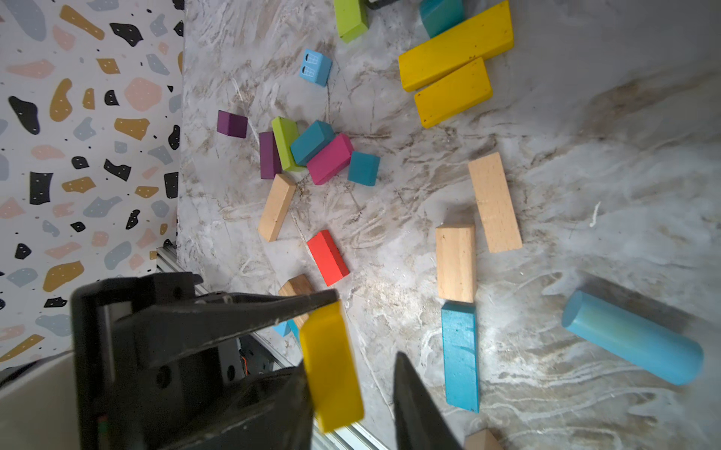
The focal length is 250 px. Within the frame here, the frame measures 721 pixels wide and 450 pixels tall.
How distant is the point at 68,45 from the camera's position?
0.402 m

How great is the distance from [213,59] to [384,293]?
43.5 centimetres

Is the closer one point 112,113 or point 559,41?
point 559,41

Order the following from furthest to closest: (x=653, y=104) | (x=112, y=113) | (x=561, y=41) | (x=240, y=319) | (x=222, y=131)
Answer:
(x=112, y=113), (x=222, y=131), (x=561, y=41), (x=653, y=104), (x=240, y=319)

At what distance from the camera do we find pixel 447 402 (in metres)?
0.246

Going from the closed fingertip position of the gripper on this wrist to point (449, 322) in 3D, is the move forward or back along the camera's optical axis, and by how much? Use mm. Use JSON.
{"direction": "forward", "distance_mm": 141}

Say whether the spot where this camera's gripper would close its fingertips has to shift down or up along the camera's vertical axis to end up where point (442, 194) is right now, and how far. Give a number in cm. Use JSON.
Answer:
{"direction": "up", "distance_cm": 7.7}

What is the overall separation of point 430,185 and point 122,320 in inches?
9.20

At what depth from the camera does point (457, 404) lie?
24.1 centimetres

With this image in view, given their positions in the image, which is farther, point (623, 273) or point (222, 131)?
point (222, 131)

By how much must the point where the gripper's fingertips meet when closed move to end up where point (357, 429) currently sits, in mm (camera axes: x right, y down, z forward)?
(3, 198, 232)

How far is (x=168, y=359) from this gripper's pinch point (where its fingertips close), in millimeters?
74

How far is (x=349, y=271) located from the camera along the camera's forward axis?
0.308 metres

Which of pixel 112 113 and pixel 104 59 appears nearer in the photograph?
pixel 104 59

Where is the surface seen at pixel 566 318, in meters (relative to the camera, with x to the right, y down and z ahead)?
(0.159, 0.066, 0.189)

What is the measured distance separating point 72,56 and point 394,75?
53.3 centimetres

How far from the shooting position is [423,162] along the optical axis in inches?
9.80

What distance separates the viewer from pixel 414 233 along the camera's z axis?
261 mm

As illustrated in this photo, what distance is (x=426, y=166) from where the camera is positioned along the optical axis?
248 mm

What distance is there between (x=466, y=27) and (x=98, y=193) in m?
0.655

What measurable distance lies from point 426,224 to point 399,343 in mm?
130

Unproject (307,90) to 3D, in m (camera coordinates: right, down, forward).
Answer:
(-0.059, -0.155, 0.316)

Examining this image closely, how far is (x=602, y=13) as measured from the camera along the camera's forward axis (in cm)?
17.4

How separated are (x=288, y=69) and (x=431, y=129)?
20.8 centimetres

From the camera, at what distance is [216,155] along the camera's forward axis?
435 millimetres

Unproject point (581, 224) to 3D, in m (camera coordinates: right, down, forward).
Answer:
(0.172, 0.000, 0.191)

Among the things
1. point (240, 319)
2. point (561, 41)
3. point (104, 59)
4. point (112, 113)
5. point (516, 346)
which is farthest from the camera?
point (112, 113)
